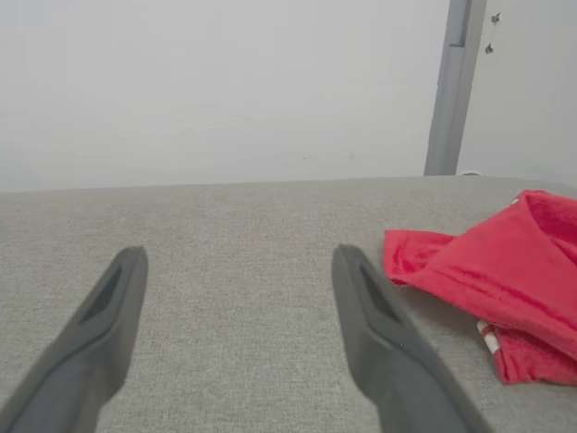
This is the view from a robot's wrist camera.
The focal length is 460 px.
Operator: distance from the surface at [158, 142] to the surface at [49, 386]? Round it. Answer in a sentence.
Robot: The Euclidean distance from the surface at [158, 142] to the surface at [49, 386] measures 56cm.
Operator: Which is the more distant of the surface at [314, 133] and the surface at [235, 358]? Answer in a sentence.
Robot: Checking the surface at [314, 133] against the surface at [235, 358], the farther from the camera turns out to be the surface at [314, 133].
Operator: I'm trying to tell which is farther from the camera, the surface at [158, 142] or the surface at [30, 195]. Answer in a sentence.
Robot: Comparing how far the surface at [158, 142] and the surface at [30, 195] are from the camera, the farther is the surface at [158, 142].
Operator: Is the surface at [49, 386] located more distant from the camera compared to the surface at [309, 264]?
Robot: nope
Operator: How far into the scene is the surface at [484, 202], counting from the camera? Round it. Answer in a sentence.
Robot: Looking through the camera, the surface at [484, 202] is about 43cm away.
